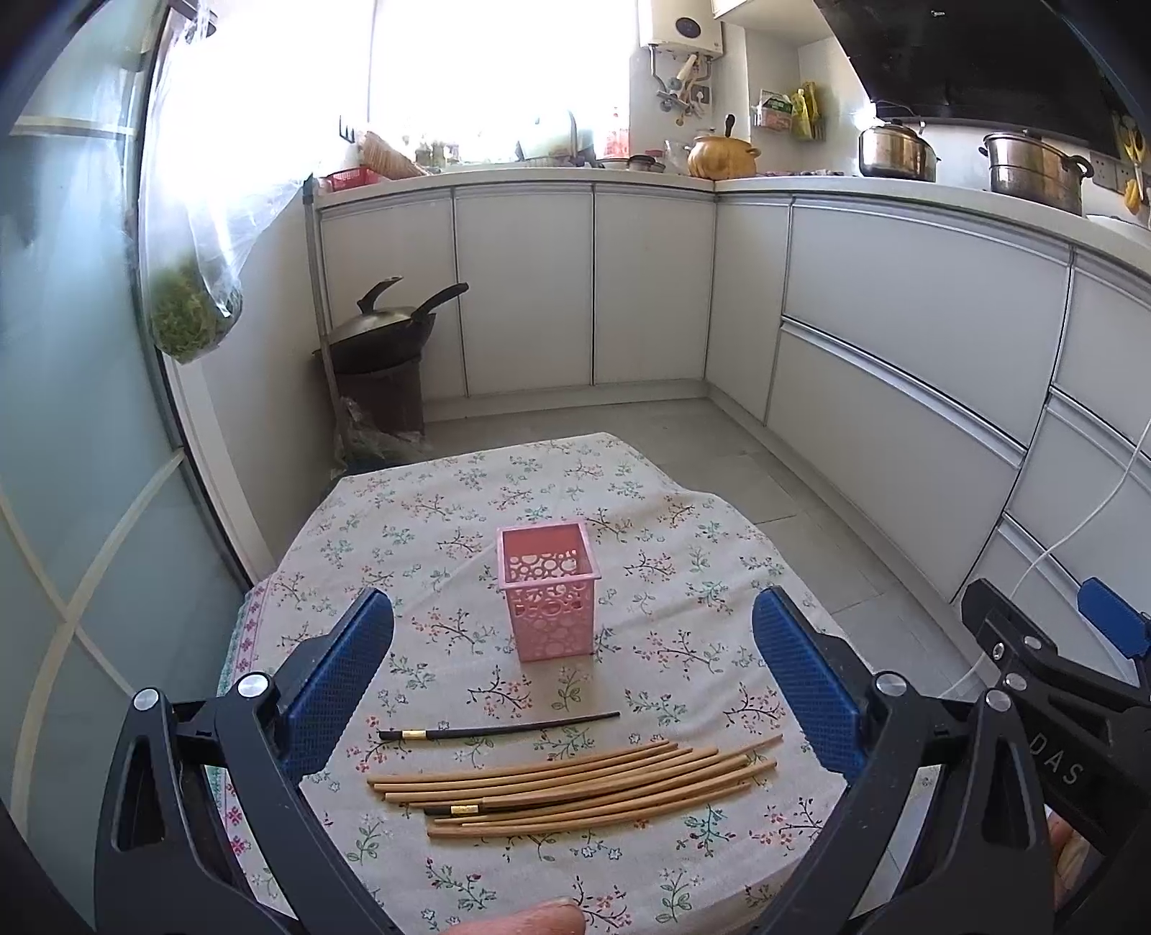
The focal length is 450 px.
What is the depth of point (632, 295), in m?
1.29
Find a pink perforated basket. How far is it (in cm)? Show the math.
Position in the image: (553, 582)
Edges: (505, 595), (594, 587)
Span in the image = sqrt((594 - 505)^2 + (595 - 587)^2) = 89 px
Physical span: about 6.8 cm
Depth = focal length * physical span / span in the image = 450 * 6.8 / 89 = 34.4 cm
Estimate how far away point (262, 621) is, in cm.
37.7
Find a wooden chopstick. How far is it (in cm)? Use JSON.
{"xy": [589, 757], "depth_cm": 28.6}
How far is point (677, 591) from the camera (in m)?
0.44
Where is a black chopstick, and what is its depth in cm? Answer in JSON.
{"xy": [561, 722], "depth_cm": 31.5}
